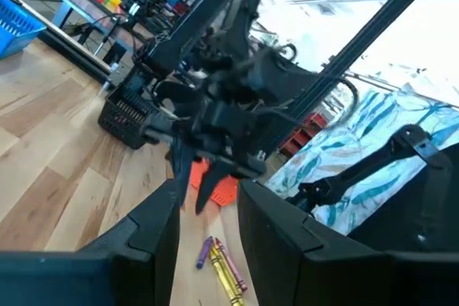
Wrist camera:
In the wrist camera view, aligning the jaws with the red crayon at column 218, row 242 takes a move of 1.7 in to the right and 10.5 in down.
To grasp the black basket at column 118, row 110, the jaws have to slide left.
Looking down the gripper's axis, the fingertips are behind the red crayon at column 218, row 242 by 12.1 in.
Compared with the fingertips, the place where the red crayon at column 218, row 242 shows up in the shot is lower.
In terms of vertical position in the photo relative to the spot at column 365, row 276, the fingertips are further up.
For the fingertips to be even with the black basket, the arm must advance 16.3 in.
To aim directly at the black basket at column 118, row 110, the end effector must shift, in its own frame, down.
